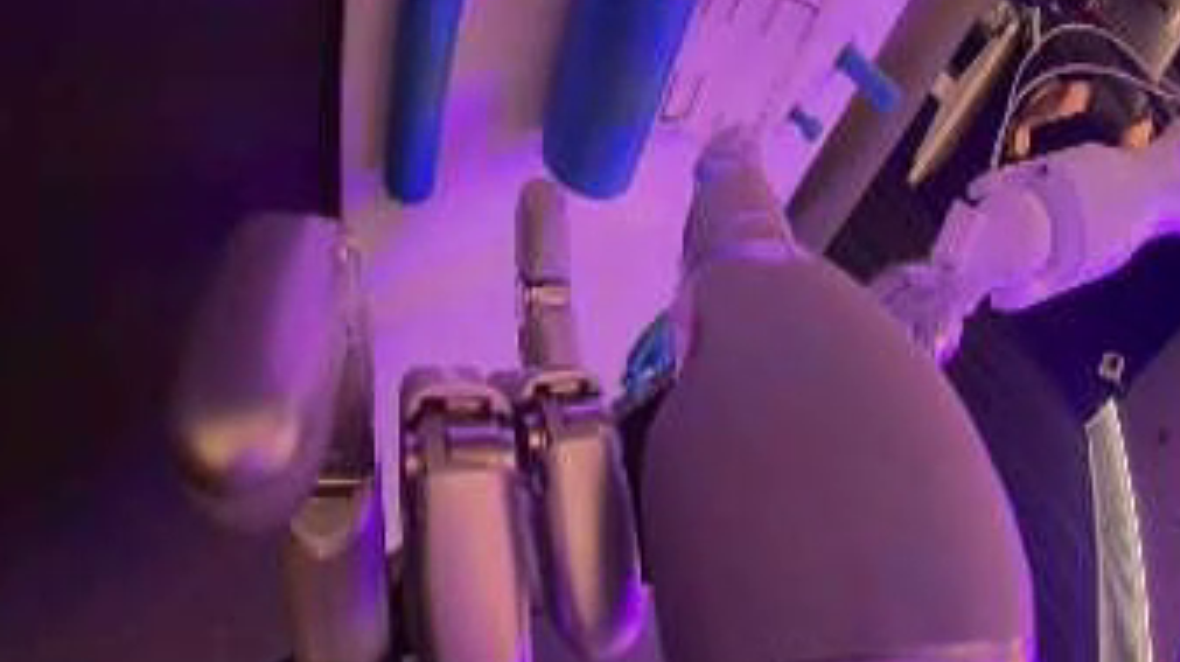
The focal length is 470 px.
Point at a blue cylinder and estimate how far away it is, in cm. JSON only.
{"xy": [628, 15], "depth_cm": 11.1}
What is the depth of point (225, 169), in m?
0.086
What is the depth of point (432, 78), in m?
0.095
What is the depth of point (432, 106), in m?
0.100
